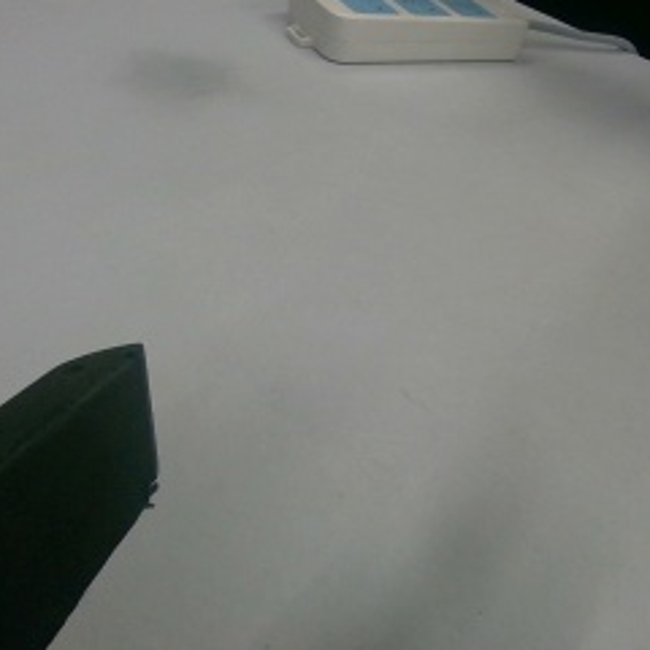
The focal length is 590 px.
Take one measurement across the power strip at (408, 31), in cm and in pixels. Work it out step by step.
Physical size ~ 16.7 cm
Edges: (288, 31), (524, 31)
Size in pixels = 524 - 288 = 236 px
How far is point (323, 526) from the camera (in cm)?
15.4
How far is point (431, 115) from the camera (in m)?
0.340
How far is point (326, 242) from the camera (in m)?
0.237
